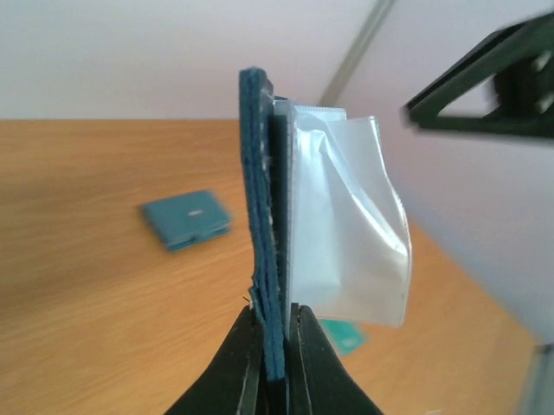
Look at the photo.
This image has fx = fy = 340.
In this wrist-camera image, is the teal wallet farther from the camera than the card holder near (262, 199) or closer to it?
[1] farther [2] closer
1

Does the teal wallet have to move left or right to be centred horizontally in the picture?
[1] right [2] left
1

